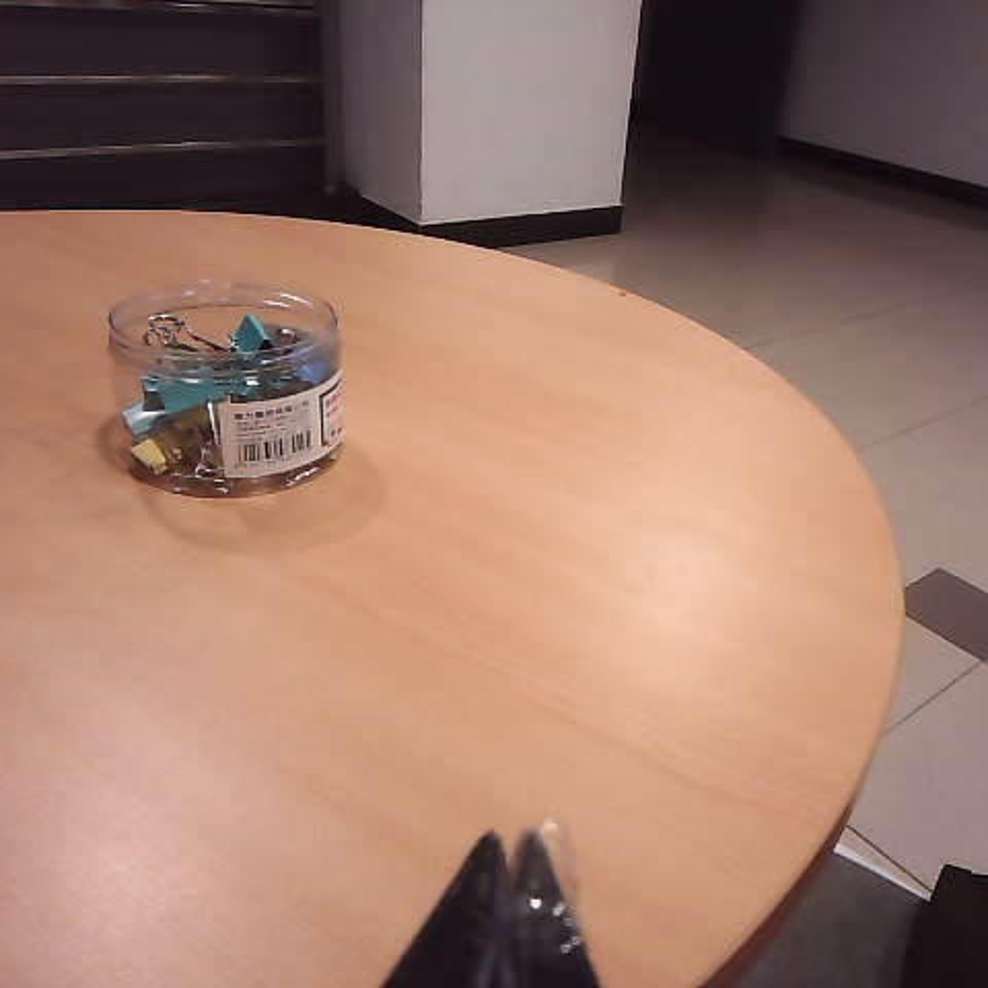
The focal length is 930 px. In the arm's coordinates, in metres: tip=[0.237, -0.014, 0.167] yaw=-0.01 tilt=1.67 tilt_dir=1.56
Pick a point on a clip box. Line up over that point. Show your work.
Clip box: at (227, 392)
Going straight down, the gripper lands: below the image
Error right in the image: about -0.149 m
Error up in the image: about 0.310 m
Image right, in the arm's axes = (cos(yaw), sin(yaw)) = (cos(-0.01), sin(-0.01)) = (1.000, -0.010)
Image up, in the arm's axes = (-sin(yaw), cos(yaw)) = (0.010, 1.000)
Move = error right * image right + error up * image up = -0.149 * (1.000, -0.010) + 0.310 * (0.010, 1.000) = (-0.146, 0.311) m
Goal = tip + move = (0.237, -0.014) + (-0.146, 0.311) = (0.091, 0.297) m
Distance to move = sqrt((-0.146)^2 + 0.311^2) = 0.344 m
Lined up to begin with (within 0.02 m)? 0.344 >= 0.02, so no
